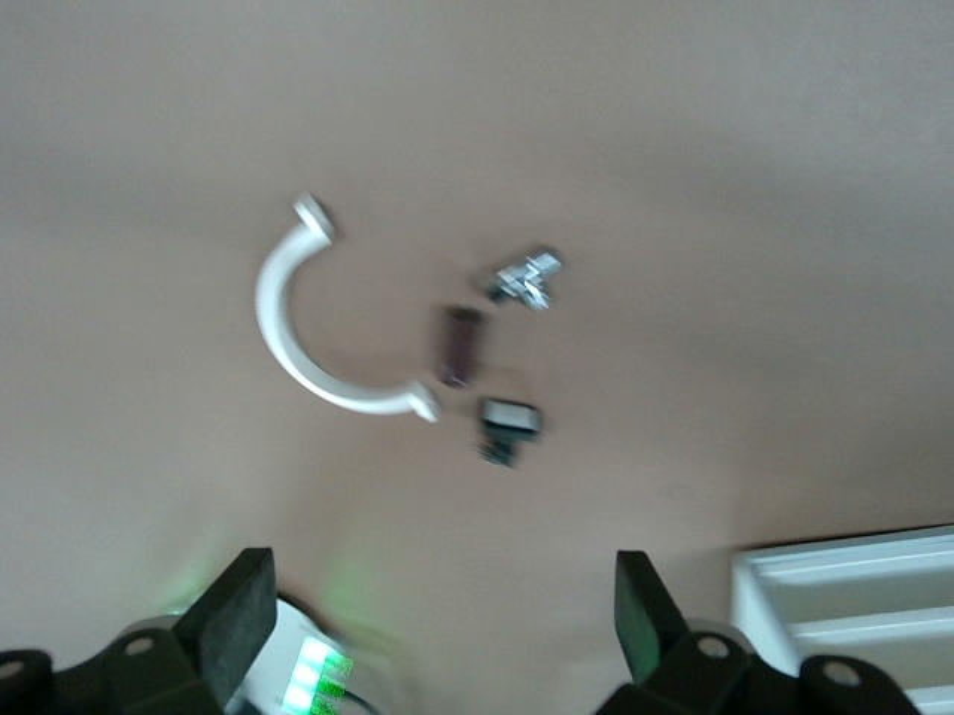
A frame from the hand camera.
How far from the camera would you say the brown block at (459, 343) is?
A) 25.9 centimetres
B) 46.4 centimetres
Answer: B) 46.4 centimetres
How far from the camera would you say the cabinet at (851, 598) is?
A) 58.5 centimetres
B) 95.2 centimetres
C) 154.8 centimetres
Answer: A) 58.5 centimetres
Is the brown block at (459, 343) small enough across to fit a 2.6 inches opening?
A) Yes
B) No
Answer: A) Yes
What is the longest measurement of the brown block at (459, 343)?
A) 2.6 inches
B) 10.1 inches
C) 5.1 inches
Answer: A) 2.6 inches
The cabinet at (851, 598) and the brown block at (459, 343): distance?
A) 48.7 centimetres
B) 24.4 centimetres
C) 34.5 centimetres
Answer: A) 48.7 centimetres
